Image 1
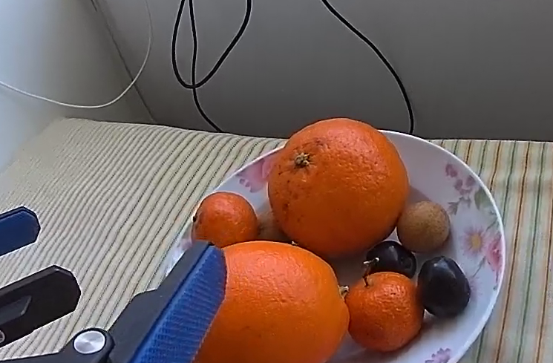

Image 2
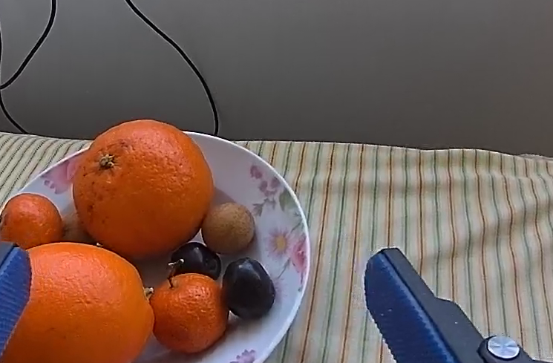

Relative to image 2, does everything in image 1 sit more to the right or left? Right.
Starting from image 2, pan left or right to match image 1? Left.
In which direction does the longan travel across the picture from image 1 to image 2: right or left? Left.
